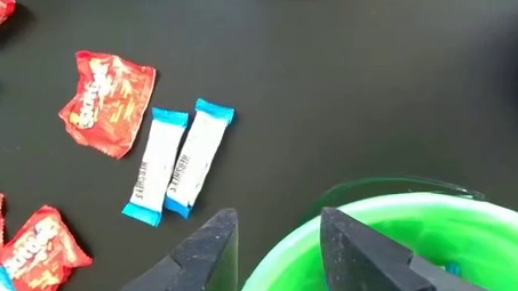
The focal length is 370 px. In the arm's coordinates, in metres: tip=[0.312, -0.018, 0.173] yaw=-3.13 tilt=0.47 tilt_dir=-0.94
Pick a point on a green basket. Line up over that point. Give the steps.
Green basket: at (512, 256)
Going straight down, the gripper lands at: (332, 188)
Error right in the image ≈ 0.084 m
Error up in the image ≈ -0.022 m
Image right, in the arm's axes = (cos(yaw), sin(yaw)) = (cos(-3.13), sin(-3.13)) = (-1.000, -0.012)
Image up, in the arm's axes = (-sin(yaw), cos(yaw)) = (0.012, -1.000)
Move = error right × image right + error up × image up = 0.084 × (-1.000, -0.012) + (-0.022) × (0.012, -1.000) = (-0.084, 0.021) m
Target = tip + move = (0.312, -0.018) + (-0.084, 0.021) = (0.228, 0.003) m
Distance to move = √((-0.084)² + 0.021²) = 0.087 m
Lined up to begin with (within 0.02 m)? 0.087 ≥ 0.02, so no
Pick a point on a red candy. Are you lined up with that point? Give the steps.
Red candy: at (101, 114)
Going straight down, the gripper lands at: (332, 188)
Error right in the image ≈ -0.192 m
Error up in the image ≈ 0.061 m
Image right, in the arm's axes = (cos(yaw), sin(yaw)) = (cos(-3.13), sin(-3.13)) = (-1.000, -0.012)
Image up, in the arm's axes = (-sin(yaw), cos(yaw)) = (0.012, -1.000)
Move = error right × image right + error up × image up = -0.192 × (-1.000, -0.012) + 0.061 × (0.012, -1.000) = (0.193, -0.059) m
Target = tip + move = (0.312, -0.018) + (0.193, -0.059) = (0.505, -0.077) m
Distance to move = √(0.193² + (-0.059)²) = 0.202 m
Lined up (within 0.02 m)? 0.202 ≥ 0.02, so no
